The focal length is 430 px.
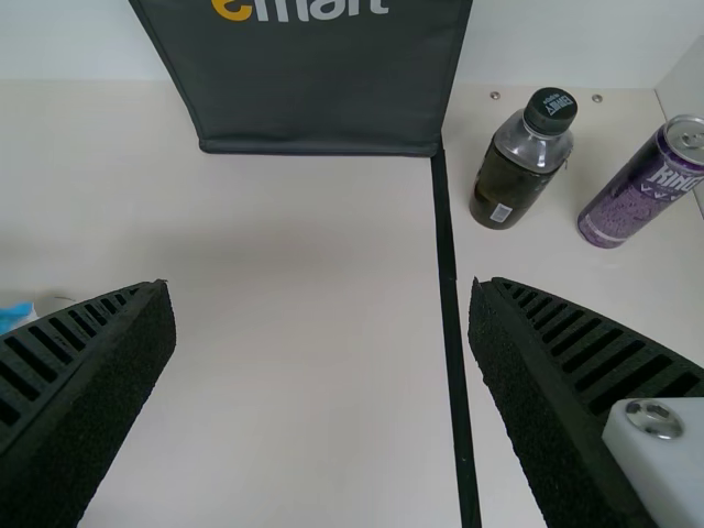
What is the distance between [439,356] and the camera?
0.437 m

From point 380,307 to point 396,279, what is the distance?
0.121 ft

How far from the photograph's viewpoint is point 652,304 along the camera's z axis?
0.467 m

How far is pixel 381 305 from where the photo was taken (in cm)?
45.9

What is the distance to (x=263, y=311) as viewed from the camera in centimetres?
45.4

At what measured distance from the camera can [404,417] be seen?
411 mm

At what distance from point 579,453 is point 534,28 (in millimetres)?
594

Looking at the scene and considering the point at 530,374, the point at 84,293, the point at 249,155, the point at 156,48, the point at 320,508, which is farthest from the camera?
the point at 249,155

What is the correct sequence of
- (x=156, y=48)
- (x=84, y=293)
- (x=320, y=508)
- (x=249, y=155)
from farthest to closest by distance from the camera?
1. (x=249, y=155)
2. (x=84, y=293)
3. (x=156, y=48)
4. (x=320, y=508)

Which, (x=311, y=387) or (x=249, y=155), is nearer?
(x=311, y=387)

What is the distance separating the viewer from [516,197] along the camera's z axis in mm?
432

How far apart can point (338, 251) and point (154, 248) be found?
8.11 inches

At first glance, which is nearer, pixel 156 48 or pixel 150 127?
pixel 156 48

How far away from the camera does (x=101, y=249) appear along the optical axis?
0.480 m

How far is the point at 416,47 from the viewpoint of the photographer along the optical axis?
1.354 ft

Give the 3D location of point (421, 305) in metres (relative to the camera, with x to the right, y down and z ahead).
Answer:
(0.073, 0.044, 0.460)

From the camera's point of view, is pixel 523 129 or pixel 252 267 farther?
pixel 252 267

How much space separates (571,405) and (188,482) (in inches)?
15.86

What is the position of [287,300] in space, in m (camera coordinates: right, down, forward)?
(-0.069, 0.040, 0.459)

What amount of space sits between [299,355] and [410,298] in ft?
0.429

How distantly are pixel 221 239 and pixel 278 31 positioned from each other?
223mm

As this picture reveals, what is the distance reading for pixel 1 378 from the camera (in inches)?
2.86

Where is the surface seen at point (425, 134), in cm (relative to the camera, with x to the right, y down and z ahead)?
(8.7, -15.5, 52.1)
